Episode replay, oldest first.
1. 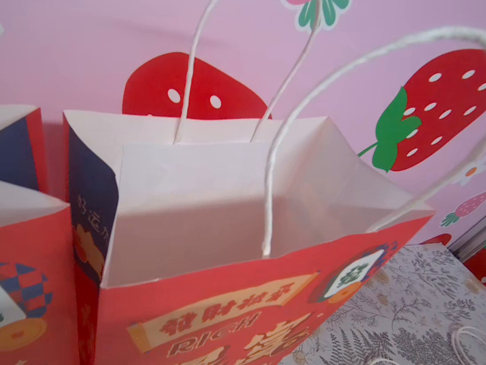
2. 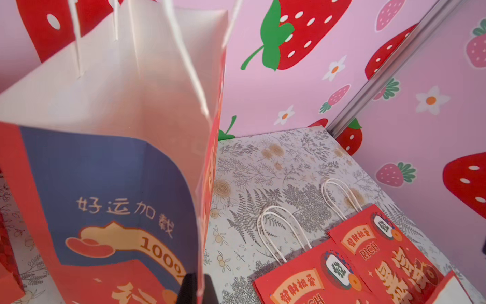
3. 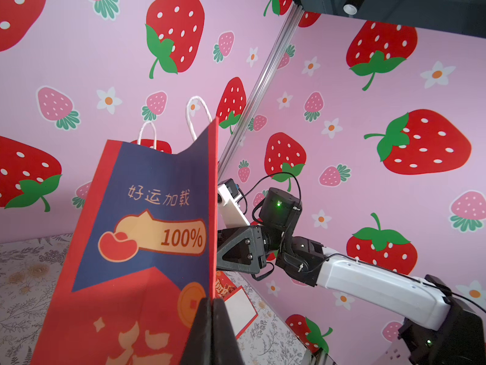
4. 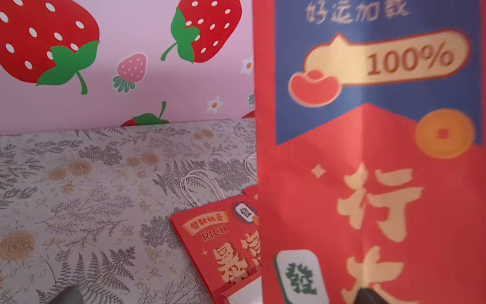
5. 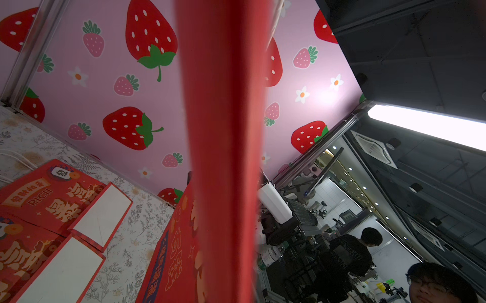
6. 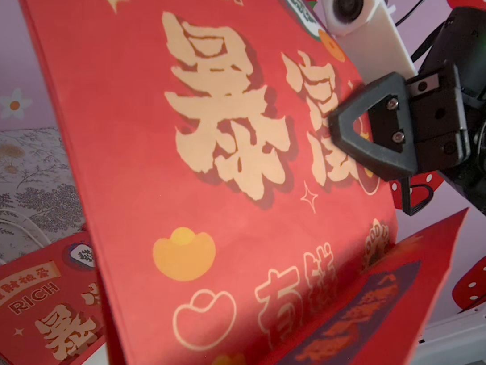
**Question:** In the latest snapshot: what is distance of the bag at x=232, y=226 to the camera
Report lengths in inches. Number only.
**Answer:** 4.3

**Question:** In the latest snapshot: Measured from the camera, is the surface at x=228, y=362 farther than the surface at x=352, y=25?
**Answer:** nope

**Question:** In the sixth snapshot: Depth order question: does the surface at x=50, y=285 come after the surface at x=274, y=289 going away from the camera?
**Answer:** yep

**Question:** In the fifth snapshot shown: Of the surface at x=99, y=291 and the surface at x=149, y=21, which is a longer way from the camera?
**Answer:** surface at x=149, y=21

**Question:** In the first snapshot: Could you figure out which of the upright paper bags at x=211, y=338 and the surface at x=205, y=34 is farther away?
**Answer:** surface at x=205, y=34

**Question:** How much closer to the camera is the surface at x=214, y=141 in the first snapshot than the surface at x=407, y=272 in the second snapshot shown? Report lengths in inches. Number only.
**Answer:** 11.9

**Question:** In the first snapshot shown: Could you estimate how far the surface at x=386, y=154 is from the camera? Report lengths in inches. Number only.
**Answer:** 18.2

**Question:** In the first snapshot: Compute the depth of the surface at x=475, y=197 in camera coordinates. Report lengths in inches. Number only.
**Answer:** 26.2

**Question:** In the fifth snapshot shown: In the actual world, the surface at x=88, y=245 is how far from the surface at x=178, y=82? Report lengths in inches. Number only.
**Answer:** 20.8

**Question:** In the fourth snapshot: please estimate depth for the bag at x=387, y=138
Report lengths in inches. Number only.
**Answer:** 5.3

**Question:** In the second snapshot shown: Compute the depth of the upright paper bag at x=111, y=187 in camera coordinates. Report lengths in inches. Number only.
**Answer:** 3.5

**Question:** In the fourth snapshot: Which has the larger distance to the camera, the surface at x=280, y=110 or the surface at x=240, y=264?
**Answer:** surface at x=240, y=264

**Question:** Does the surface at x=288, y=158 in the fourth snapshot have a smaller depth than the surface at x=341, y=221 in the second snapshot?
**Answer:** yep

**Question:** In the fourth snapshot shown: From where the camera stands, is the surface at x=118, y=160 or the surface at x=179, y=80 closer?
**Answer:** surface at x=118, y=160

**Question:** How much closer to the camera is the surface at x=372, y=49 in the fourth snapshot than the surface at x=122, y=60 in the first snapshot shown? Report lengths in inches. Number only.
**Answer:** 3.8

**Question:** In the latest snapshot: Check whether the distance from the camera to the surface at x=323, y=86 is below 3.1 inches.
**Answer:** nope

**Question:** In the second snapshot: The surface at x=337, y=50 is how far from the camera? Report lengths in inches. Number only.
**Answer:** 21.2

